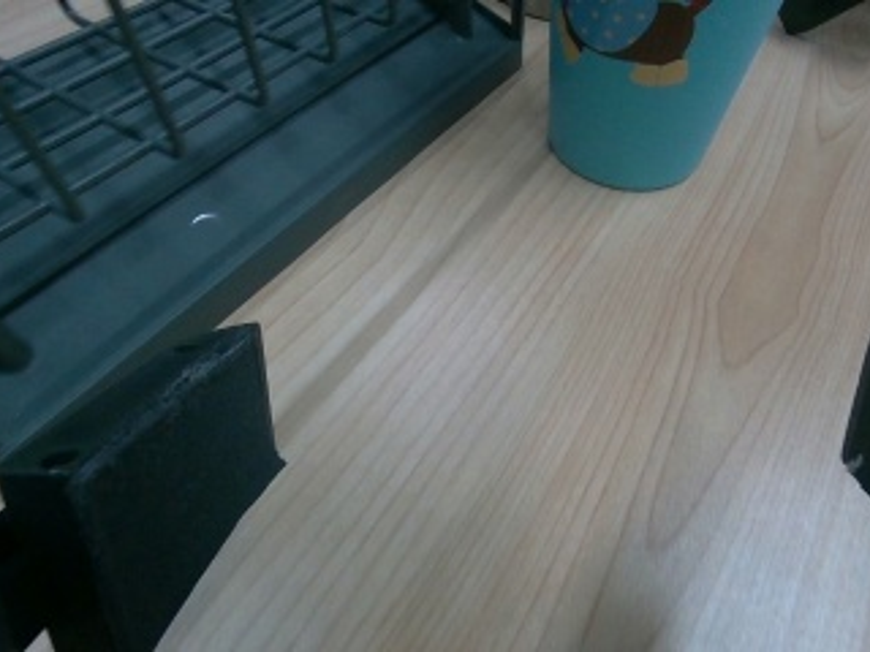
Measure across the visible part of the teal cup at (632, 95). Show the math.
Actual size ≈ 5.8 cm
Opposite edges: (550, 95), (732, 95)
Apparent size = 732 - 550 = 182 px
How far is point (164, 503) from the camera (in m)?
0.06
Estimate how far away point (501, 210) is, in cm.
20.3
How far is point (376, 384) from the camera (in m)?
0.16
